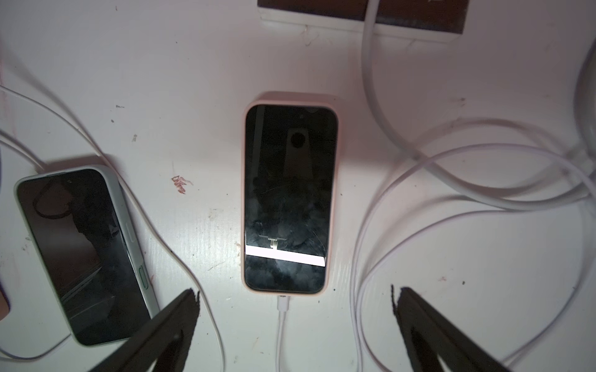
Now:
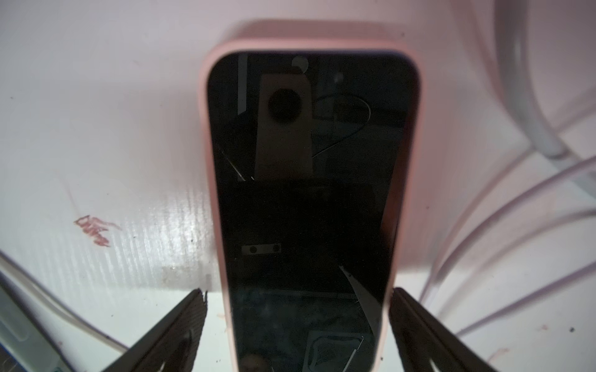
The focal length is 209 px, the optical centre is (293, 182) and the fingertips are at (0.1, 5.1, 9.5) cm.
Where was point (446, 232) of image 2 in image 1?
[366, 202]
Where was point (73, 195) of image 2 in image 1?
[174, 164]
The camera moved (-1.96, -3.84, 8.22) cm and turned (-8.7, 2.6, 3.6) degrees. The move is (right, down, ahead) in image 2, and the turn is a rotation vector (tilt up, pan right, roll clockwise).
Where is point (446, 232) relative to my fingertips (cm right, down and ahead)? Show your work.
Same point in image 1: (366, 202)
Lens distortion: small
With the camera's turn undone = (366, 202) rotated by (8.7, -2.6, -3.6) degrees = (356, 166)
Parallax in x = 356 - 446 = -90 px
Pixels from centre = 356 - 293 = 63 px
Depth = (focal length · move right - pixels from centre · move ahead) / parallax = (209 · (-1.96) - 63 · 8.22) / (-90) = (-409.64 - 517.86) / (-90) = -927.5 / (-90) = 10.3 cm
Right of the camera ≈ 7.5 cm
Down from the camera ≈ 2.3 cm
Offset = (right, down, depth) - fingertips = (7.5, 2.3, 10.3) - (0.1, 5.1, 9.5) = (7.4, -2.8, 0.8) cm
Between the fingers? no
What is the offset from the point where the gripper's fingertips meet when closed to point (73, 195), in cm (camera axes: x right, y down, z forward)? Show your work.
Same point in image 1: (174, 164)
Lens distortion: small
With the camera's turn undone = (174, 164) rotated by (8.7, -2.6, -3.6) degrees = (156, 139)
Parallax in x = 156 - 73 = 83 px
Pixels from centre = 156 - 293 = -137 px
Depth = (focal length · move right - pixels from centre · move ahead) / parallax = (209 · (-1.96) - (-137) · 8.22) / 83 = (-409.64 - (-1126.14)) / 83 = 716.5 / 83 = 8.6 cm
Right of the camera = (x - centre x) · depth / focal length = (73 - 293) · 8.6 / 209 = -9.1 cm
Down from the camera = (y - centre y) · depth / focal length = (195 - 182) · 8.6 / 209 = 0.5 cm
Offset = (right, down, depth) - fingertips = (-9.1, 0.5, 8.6) - (0.1, 5.1, 9.5) = (-9.2, -4.6, -0.9) cm
Between the fingers? no
